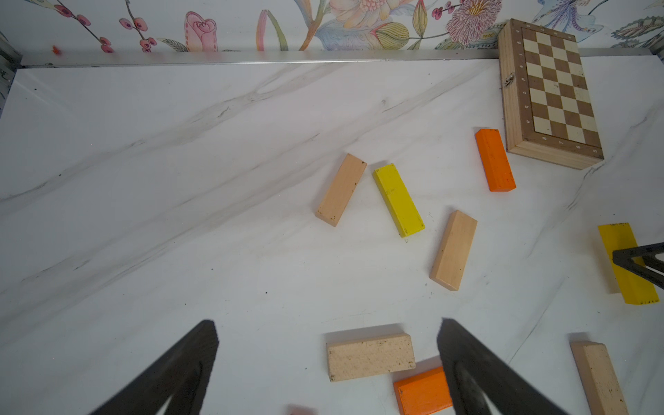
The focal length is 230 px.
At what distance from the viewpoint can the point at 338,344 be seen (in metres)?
0.238

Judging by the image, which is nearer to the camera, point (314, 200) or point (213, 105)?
point (314, 200)

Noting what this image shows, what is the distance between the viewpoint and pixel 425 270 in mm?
282

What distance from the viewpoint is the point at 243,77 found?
1.132 feet

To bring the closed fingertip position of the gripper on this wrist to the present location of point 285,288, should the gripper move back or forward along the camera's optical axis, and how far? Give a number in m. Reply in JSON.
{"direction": "forward", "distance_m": 0.165}

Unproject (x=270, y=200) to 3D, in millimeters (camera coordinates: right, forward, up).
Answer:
(-72, 290, 2)

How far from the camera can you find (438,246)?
293 millimetres

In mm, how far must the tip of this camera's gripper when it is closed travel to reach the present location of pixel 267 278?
182

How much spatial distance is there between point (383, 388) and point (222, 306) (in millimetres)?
184

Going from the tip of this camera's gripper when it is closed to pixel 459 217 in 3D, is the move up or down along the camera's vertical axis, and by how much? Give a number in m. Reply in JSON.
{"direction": "up", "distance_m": 0.032}

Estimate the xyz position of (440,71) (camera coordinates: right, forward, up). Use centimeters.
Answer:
(18.7, 39.1, 20.5)

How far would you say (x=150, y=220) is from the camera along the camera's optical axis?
0.878 ft

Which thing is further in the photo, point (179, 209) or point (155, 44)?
point (155, 44)

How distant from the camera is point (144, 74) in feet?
1.076

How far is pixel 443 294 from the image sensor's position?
275 mm

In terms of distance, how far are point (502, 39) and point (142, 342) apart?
660mm

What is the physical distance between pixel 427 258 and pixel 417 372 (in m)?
0.116

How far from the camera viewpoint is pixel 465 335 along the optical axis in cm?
8.2

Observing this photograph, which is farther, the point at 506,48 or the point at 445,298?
the point at 506,48

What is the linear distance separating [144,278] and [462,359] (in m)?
0.296

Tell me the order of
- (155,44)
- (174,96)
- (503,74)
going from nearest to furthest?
(174,96) → (155,44) → (503,74)

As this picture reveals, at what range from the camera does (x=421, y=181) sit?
1.051 feet

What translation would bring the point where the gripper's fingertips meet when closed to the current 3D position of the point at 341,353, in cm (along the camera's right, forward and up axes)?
(1.3, 13.8, -9.1)

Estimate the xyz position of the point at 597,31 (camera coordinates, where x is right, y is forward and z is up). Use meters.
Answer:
(0.534, 0.462, 0.316)

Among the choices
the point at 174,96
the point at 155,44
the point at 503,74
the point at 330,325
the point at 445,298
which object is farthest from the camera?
the point at 503,74

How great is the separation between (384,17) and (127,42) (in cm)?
39.7

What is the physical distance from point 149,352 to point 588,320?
493 millimetres
